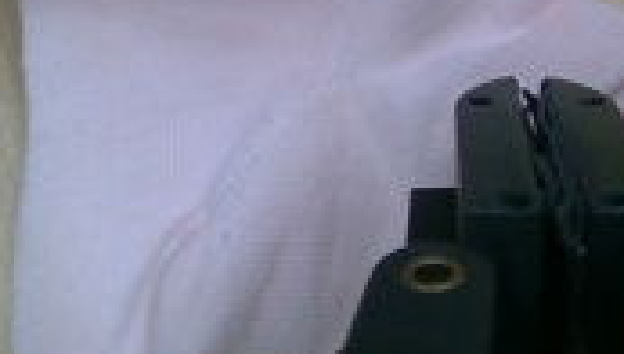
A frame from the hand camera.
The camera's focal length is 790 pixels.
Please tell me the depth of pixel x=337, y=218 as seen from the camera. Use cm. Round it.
Along the camera's viewing axis, pixel x=337, y=218 is 10 centimeters out.
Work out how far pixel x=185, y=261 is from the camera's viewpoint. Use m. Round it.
Pixel x=185, y=261 appears at a camera distance of 0.10 meters.
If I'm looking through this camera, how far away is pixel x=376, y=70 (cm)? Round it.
Relative to the camera, pixel x=376, y=70 sits at a depth of 11 centimeters.
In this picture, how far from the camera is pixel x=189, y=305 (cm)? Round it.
From the lens, pixel x=189, y=305 is about 10 centimeters away.
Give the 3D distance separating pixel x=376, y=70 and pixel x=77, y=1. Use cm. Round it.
The Euclidean distance from pixel x=376, y=70 to pixel x=77, y=1 measures 5 centimeters.
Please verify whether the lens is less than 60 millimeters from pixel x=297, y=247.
no
